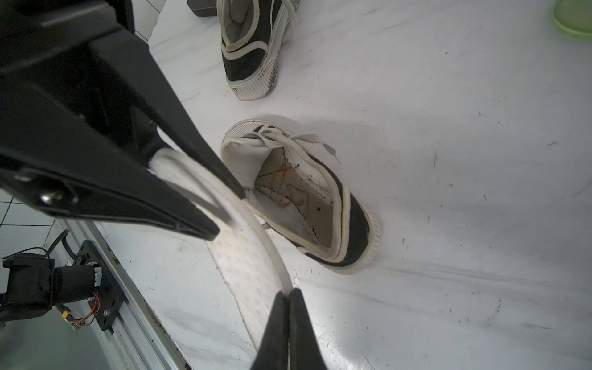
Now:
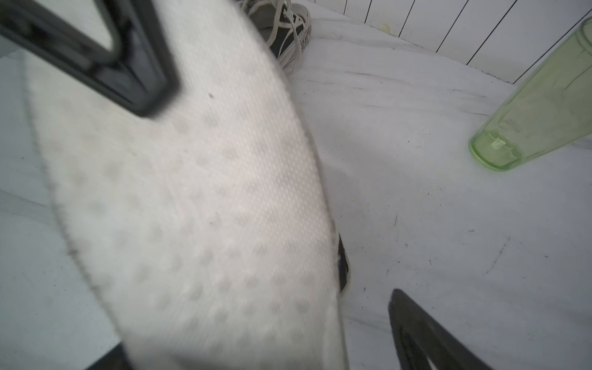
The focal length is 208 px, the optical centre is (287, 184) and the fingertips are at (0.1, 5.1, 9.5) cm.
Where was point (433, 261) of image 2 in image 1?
[488, 196]
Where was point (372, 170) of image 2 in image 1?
[399, 109]
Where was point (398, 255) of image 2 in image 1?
[440, 199]
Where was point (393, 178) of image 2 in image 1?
[428, 109]
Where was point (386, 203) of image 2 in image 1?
[420, 144]
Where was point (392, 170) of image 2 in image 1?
[426, 100]
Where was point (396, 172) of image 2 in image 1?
[431, 101]
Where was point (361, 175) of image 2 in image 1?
[386, 121]
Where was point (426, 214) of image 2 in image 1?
[478, 140]
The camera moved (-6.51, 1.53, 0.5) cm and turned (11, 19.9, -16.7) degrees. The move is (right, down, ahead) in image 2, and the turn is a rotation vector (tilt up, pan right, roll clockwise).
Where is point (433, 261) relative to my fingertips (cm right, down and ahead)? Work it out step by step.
In image 1: (488, 196)
Lens distortion: small
With the camera's turn undone = (488, 196) rotated by (-11, -19.9, 16.7) degrees = (372, 269)
Parallax in x = 372 - 433 = -61 px
Pixels from centre = 372 - 287 = 85 px
Depth = (focal length * move right - pixels from centre * move ahead) / parallax = (208 * (-6.51) - 85 * 0.5) / (-61) = (-1354.08 - 42.5) / (-61) = -1396.58 / (-61) = 22.9 cm
Right of the camera: about 16.2 cm
Down from the camera: about 7.9 cm
Offset = (right, down, depth) - fingertips = (16.2, 7.9, 22.9) - (0.1, 5.1, 9.5) = (16.1, 2.8, 13.4) cm
Would the fingertips close on that exact spot? no
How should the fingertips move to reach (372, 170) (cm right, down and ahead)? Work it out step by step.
In image 1: (399, 109)
Lens distortion: small
With the camera's turn undone = (399, 109) rotated by (-11, -19.9, 16.7) degrees = (325, 178)
Parallax in x = 325 - 372 = -47 px
Pixels from centre = 325 - 287 = 38 px
Depth = (focal length * move right - pixels from centre * move ahead) / parallax = (208 * (-6.51) - 38 * 0.5) / (-47) = (-1354.08 - 19) / (-47) = -1373.08 / (-47) = 29.2 cm
Right of the camera = (x - centre x) * depth / focal length = (372 - 287) * 29.2 / 208 = 11.9 cm
Down from the camera = (y - centre y) * depth / focal length = (170 - 184) * 29.2 / 208 = -2.0 cm
Offset = (right, down, depth) - fingertips = (11.9, -2.0, 29.2) - (0.1, 5.1, 9.5) = (11.8, -7.1, 19.7) cm
Would the fingertips close on that exact spot? no
